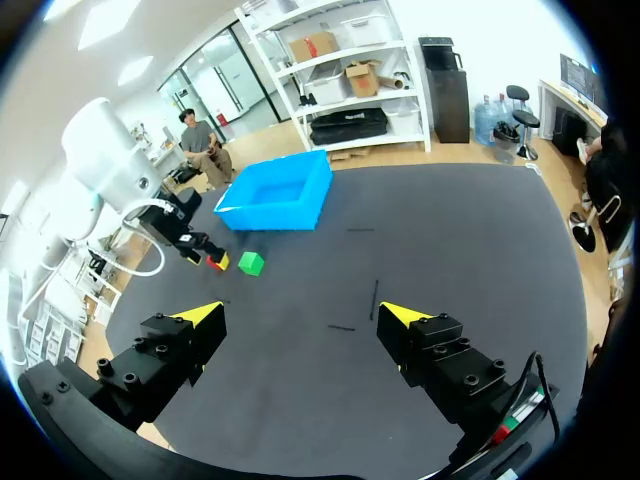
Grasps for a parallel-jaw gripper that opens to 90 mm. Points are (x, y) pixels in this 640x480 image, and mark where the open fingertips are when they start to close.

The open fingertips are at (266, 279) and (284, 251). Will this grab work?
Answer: No

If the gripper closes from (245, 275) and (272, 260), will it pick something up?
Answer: No

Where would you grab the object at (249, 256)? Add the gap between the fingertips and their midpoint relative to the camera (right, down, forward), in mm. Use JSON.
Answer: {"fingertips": [[247, 285], [260, 249]], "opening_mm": 78, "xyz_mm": [-98, 61, 370]}

